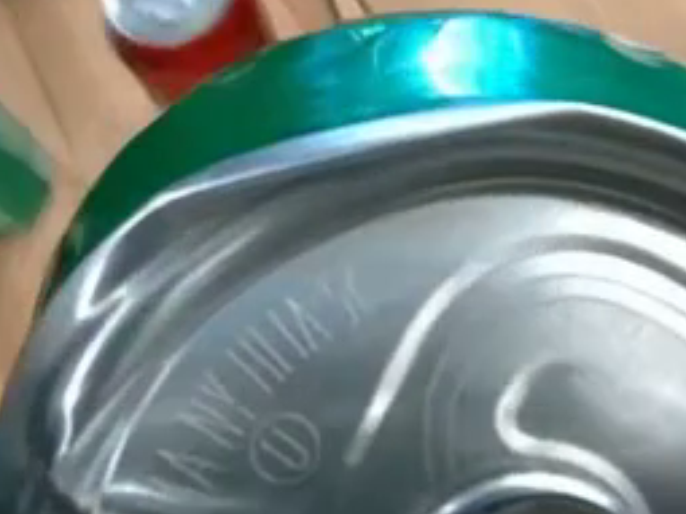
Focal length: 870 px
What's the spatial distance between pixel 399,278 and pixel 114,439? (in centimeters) 2.4 centimeters
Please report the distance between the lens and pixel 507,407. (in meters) 0.063 meters
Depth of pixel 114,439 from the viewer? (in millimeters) 65 millimeters
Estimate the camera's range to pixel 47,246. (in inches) 18.2 inches
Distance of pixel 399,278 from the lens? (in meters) 0.064 meters
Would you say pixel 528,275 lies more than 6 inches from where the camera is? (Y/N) N
